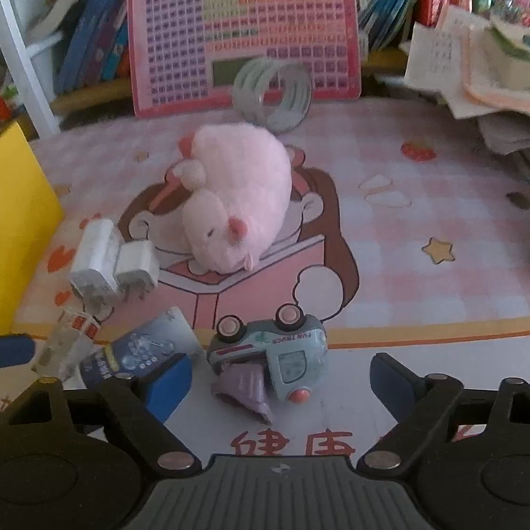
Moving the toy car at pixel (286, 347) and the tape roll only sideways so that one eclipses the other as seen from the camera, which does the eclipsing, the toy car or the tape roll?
the toy car
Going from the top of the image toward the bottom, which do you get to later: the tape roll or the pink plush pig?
the pink plush pig
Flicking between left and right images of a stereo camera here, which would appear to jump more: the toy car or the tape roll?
the toy car
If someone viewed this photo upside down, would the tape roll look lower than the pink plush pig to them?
yes
